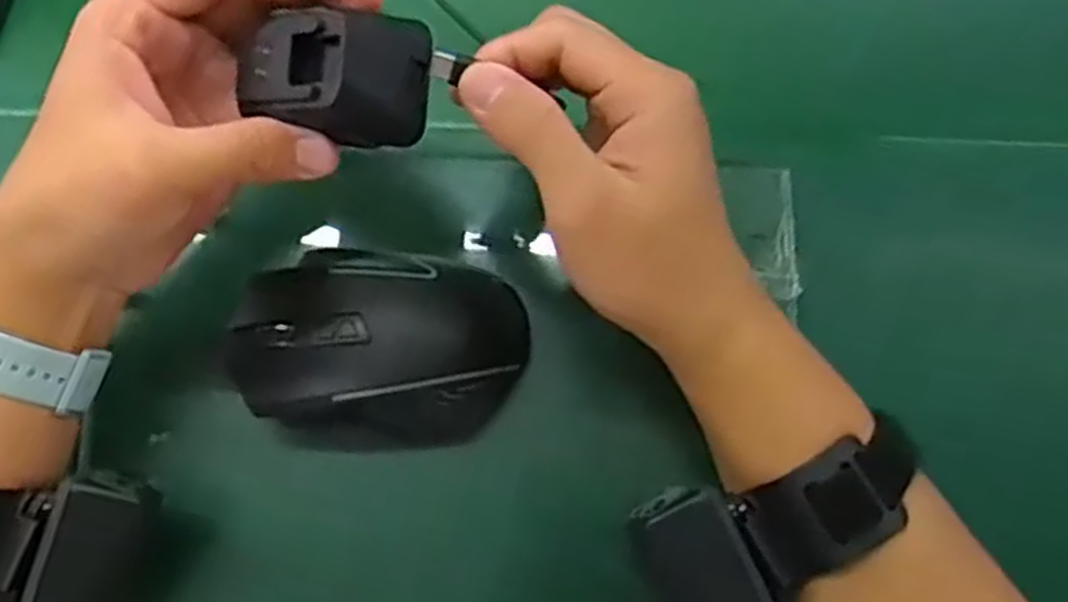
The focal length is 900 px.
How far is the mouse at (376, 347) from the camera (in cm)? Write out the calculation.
Edges: (232, 319), (523, 371)
Real size ≈ 12.1 cm
Size in pixels = sqrt((523 - 232)^2 + (371 - 319)^2) = 296 px
Distance = focal length * real size / size in pixels = 900 * 12.1 / 296 = 36.8 cm
